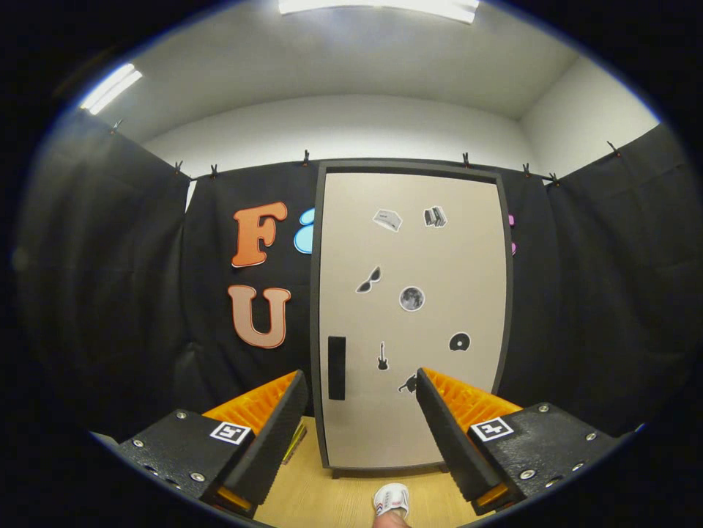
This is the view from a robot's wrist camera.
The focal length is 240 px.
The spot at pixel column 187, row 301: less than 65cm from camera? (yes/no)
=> No
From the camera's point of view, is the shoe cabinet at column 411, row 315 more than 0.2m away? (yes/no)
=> Yes
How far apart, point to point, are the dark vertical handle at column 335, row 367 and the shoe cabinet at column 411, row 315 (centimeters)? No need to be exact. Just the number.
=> 16
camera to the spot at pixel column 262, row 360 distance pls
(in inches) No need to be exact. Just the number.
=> 35
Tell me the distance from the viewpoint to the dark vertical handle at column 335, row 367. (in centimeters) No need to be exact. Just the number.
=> 36
